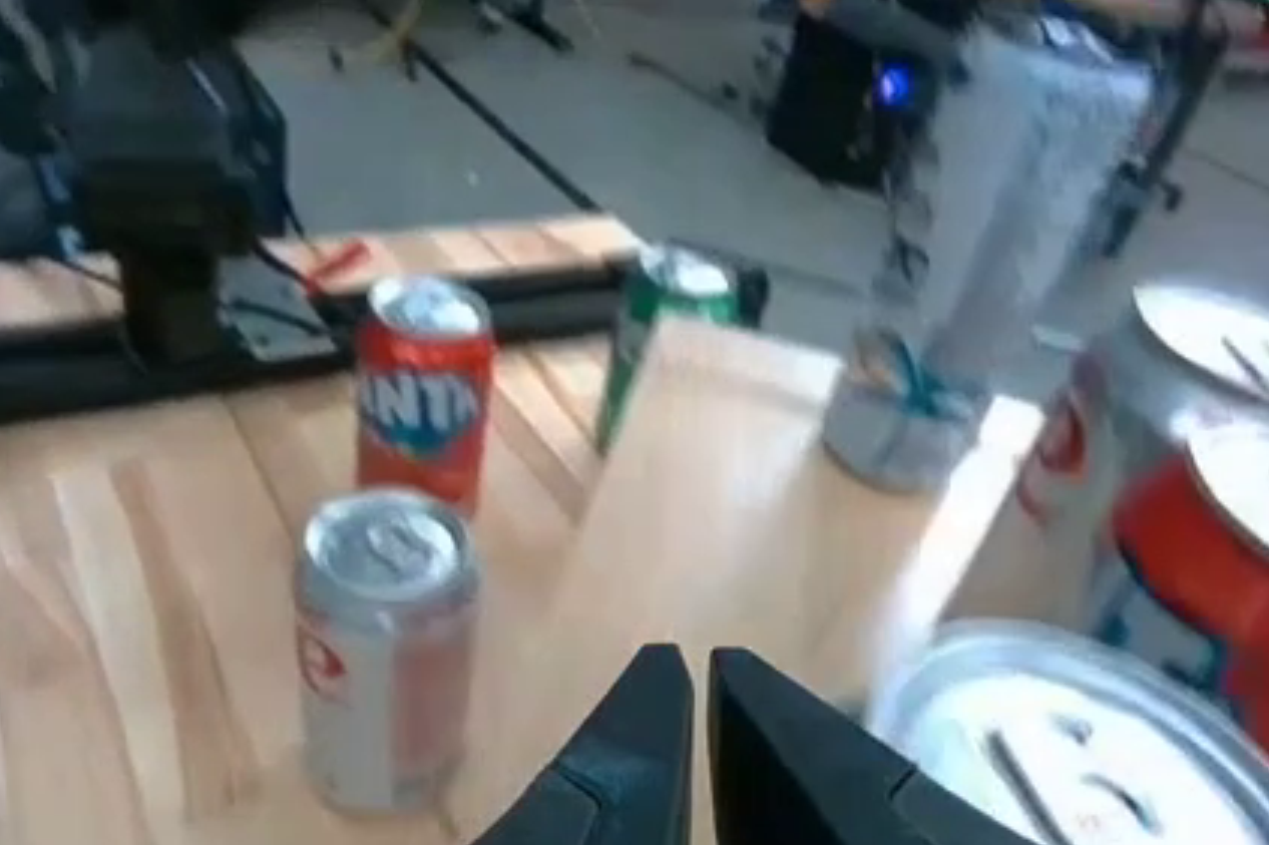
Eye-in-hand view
1. Is the Diet Coke can @ (386, 557) more than 1 inch wide from edge to edge? Write 1 for yes and 0 for no.
1
2. To bring the red can @ (428, 344) over to the Diet Coke can @ (386, 557), does the robot need to move it down or up in the image?
down
3. Does the Diet Coke can @ (386, 557) have to move left or right to be centred horizontally in the picture?
right
